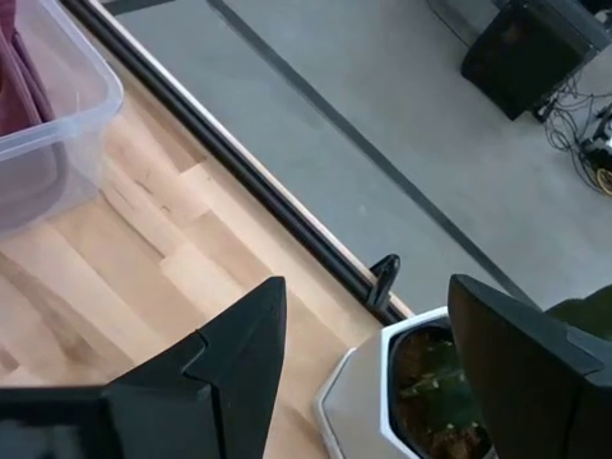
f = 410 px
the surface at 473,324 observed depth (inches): 3.5
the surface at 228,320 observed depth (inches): 3.2
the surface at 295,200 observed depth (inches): 20.1
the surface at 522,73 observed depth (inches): 89.1
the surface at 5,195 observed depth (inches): 13.4
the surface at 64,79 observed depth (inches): 14.2
